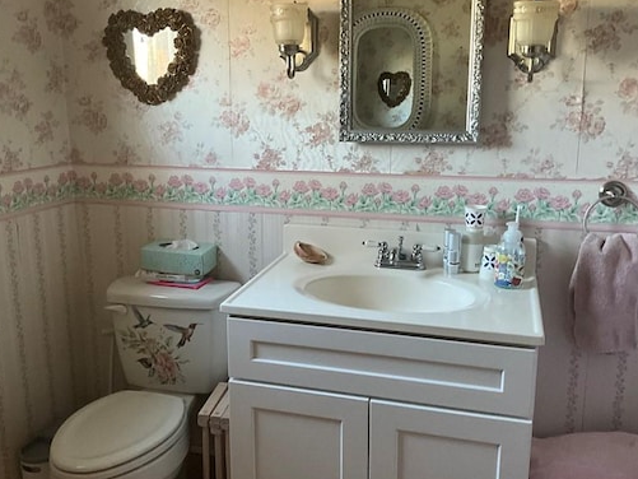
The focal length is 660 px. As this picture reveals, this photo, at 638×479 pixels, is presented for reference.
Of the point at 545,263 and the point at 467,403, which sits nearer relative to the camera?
the point at 467,403

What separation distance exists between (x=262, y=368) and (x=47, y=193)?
3.34 ft

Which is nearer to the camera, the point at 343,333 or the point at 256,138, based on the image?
the point at 343,333

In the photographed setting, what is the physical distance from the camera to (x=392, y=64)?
183 centimetres

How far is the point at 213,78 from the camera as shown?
1995 millimetres

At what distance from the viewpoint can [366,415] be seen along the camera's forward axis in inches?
59.5

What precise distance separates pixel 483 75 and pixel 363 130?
1.16ft

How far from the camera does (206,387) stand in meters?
2.02

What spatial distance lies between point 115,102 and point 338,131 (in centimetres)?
75

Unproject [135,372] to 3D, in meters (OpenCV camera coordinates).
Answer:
(-0.58, 0.42, 2.06)

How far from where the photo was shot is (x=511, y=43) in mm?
1693

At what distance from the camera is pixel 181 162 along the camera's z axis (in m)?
2.08

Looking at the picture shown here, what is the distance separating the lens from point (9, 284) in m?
1.94

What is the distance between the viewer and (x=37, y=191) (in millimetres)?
2036

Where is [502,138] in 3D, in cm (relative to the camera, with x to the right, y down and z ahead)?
(50, -28, 182)

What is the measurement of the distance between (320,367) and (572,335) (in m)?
0.78

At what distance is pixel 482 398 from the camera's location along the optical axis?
143 cm

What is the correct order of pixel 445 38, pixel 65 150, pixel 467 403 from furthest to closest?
1. pixel 65 150
2. pixel 445 38
3. pixel 467 403

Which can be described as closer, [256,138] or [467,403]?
[467,403]

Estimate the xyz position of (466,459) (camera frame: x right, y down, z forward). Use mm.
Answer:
(327, 488, 1479)

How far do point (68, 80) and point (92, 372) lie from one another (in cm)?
102

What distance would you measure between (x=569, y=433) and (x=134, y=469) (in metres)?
1.22

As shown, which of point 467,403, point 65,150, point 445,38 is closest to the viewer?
point 467,403
